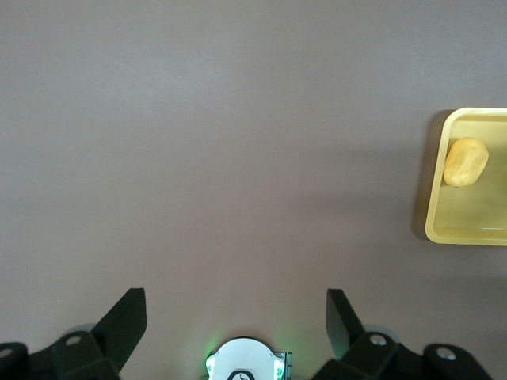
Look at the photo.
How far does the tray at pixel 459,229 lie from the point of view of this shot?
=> The camera is 60.2 cm from the tray at pixel 459,229.
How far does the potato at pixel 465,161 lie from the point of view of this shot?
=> The camera is 52.7 cm from the potato at pixel 465,161.
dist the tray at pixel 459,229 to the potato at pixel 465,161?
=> 15.2 cm
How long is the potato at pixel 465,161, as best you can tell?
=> I'd say 9.0 cm.
